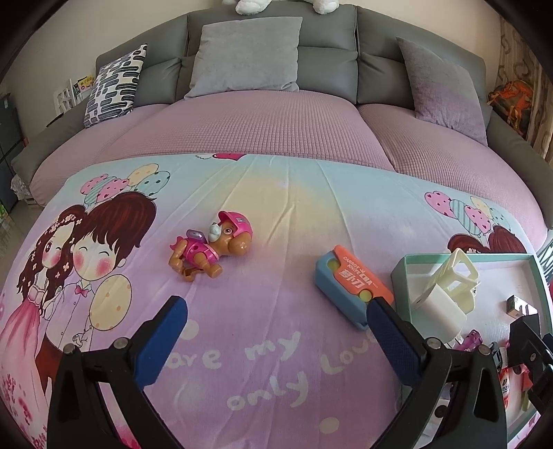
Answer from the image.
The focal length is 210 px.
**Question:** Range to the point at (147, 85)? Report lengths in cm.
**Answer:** 67.6

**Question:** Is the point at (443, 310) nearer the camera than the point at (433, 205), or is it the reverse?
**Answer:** point at (443, 310)

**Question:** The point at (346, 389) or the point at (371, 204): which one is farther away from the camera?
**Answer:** point at (371, 204)

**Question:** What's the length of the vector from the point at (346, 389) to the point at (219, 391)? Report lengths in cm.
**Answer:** 9.4

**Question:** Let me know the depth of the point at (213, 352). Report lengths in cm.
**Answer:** 14.4

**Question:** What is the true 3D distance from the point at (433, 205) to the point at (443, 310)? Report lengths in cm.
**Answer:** 19.1

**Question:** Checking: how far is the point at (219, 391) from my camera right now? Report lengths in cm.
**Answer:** 12.4

